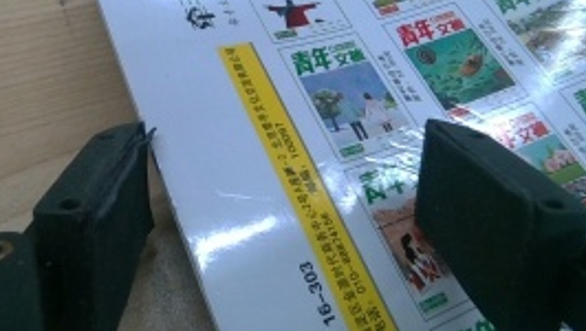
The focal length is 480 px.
[request] What's the depth to the spot at (576,310) in centimeters? A rough figure will do. Format: JSON
[reply] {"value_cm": 7}
[request] I need to know which is nearer the camera, the spot at (245,279) or the spot at (133,5). Format: JSON
[reply] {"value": "spot at (245,279)"}
[request] distance camera the spot at (58,323)
Measure in centimeters. A rough figure will do. Format: JSON
[reply] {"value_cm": 7}
[request] What's the camera depth reading for the spot at (331,197) in centimeters? A rough figure will do. Format: JSON
[reply] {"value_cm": 10}
[request] How far off is the spot at (576,310) from the spot at (133,5) in centimeters? A rough figure will do. Format: JSON
[reply] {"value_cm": 10}
[request] Quick one: depth of the spot at (113,265) in centimeters? A rough figure will do. Format: JSON
[reply] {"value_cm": 7}
[request] Estimate the distance between the camera and the spot at (448,76). Measure in centimeters. A rough figure will do. Format: JSON
[reply] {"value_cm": 13}
